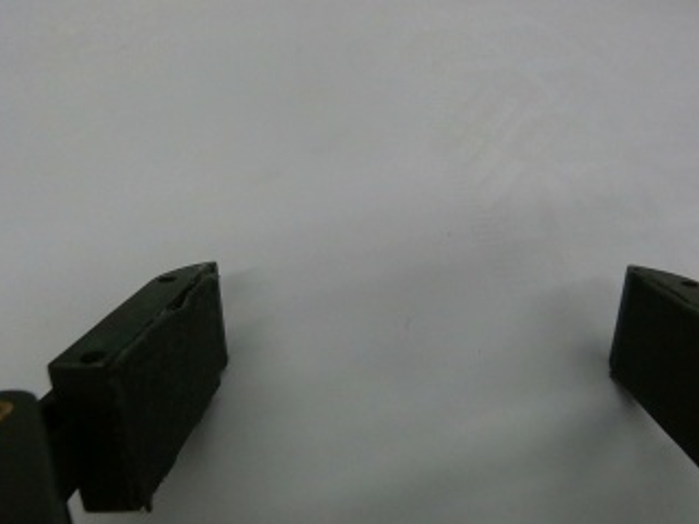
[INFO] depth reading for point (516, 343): 10.7 cm
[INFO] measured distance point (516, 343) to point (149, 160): 11.1 cm
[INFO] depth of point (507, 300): 11.2 cm
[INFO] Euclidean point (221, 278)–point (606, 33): 14.6 cm
